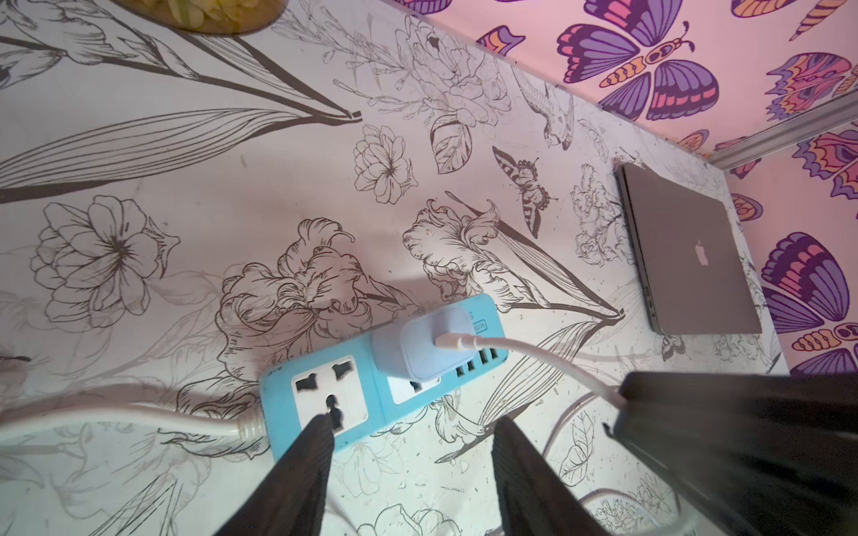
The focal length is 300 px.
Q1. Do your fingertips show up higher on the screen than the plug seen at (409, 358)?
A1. no

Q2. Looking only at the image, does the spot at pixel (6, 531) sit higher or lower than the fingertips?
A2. lower

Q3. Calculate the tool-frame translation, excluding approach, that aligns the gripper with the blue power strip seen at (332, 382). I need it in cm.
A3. 4.4cm to the left; 3.7cm down

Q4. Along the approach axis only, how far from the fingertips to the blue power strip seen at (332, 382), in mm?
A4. 54mm

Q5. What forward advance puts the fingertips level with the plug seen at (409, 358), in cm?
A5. 4.2cm

